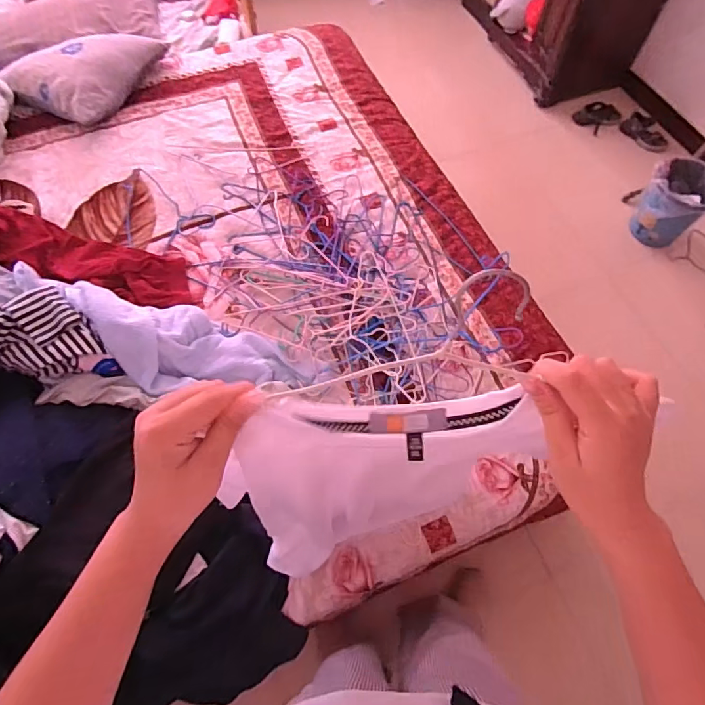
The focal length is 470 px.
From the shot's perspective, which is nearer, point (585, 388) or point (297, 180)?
point (585, 388)

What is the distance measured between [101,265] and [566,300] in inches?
67.55

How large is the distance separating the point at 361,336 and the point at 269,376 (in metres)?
0.228

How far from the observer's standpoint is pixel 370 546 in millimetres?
941

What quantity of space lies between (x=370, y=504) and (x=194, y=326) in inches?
21.68

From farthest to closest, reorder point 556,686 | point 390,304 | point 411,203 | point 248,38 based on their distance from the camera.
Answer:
point 248,38 → point 556,686 → point 411,203 → point 390,304

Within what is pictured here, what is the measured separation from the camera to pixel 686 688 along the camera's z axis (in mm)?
315

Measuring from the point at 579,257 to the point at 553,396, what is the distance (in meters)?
1.920

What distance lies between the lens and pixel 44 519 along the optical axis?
86.3 cm

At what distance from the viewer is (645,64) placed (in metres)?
2.145

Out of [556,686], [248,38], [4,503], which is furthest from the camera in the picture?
[248,38]

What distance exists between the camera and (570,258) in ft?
6.575

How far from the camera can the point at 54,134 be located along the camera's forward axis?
1444 millimetres

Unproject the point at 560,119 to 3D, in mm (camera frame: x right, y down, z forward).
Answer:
(1005, -1127, 2193)

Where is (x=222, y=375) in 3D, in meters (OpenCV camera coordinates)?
(-0.290, 0.050, 1.058)

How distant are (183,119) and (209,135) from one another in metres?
0.116

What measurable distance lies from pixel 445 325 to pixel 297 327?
0.357 metres

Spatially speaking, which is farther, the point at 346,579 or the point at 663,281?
the point at 663,281

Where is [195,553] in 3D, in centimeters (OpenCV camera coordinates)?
(-28.7, 36.5, 88.1)

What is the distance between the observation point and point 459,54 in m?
2.321

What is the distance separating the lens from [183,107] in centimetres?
149.8

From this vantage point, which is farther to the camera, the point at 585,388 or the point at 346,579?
the point at 346,579

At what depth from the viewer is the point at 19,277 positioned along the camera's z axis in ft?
3.487
